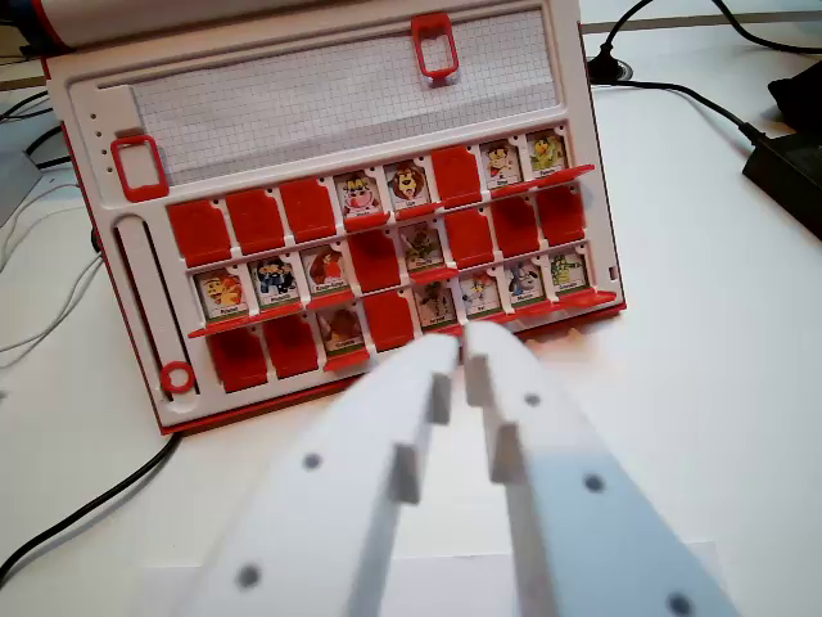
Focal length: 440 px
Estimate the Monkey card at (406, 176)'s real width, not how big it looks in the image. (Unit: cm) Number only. 2.3
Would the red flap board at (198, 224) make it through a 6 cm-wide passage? Yes.
